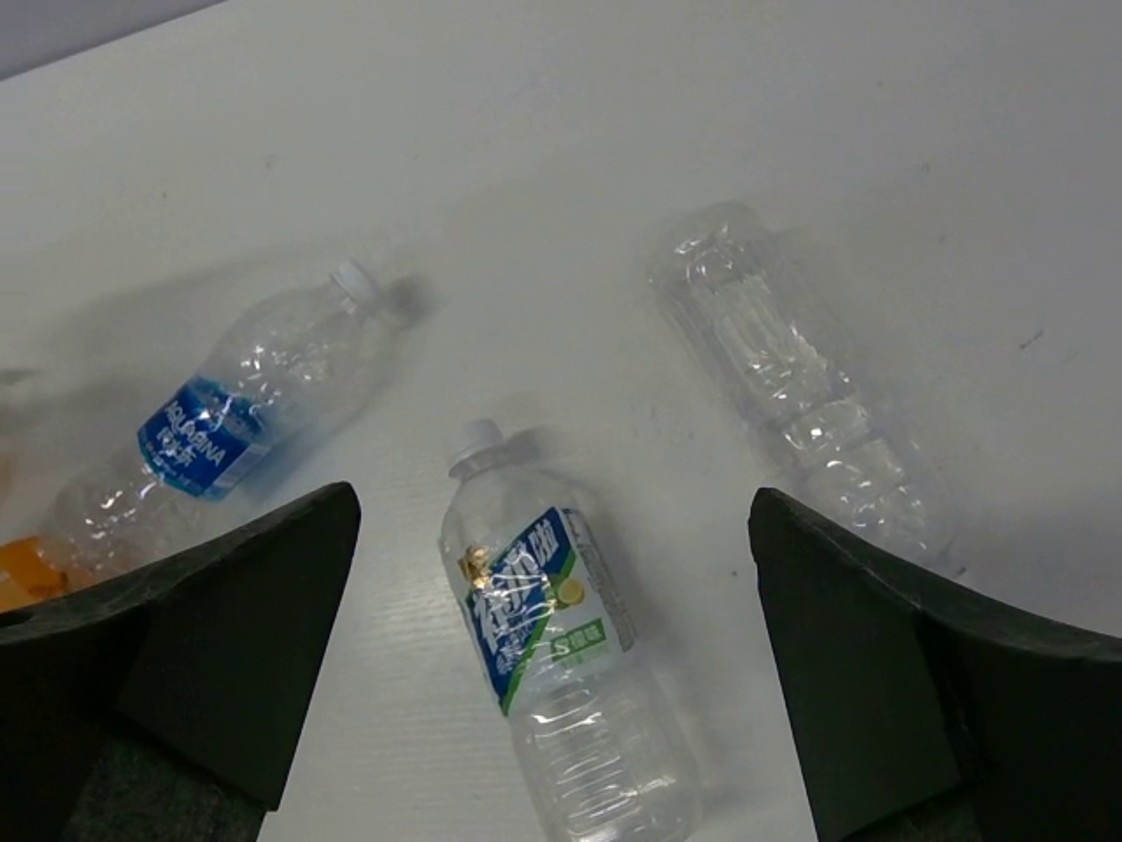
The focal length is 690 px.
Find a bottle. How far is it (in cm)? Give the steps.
Pixel: (605, 762)
Edges: (485, 666), (626, 612)
Size in the image = √((626 − 485)² + (666 − 612)²) = 151 px
Actual size ≈ 6.2 cm
Depth = focal length × actual size ÷ size in the image = 690 × 6.2 ÷ 151 = 28.3 cm
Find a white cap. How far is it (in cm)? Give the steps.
Pixel: (481, 434)
Edges: (447, 454), (498, 426)
Size in the image = √((498 − 447)² + (454 − 426)²) = 58 px
Actual size ≈ 2.7 cm
Depth = focal length × actual size ÷ size in the image = 690 × 2.7 ÷ 58 = 32.1 cm
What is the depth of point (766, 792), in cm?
30.2
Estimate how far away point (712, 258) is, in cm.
34.3
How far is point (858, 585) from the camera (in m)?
0.091
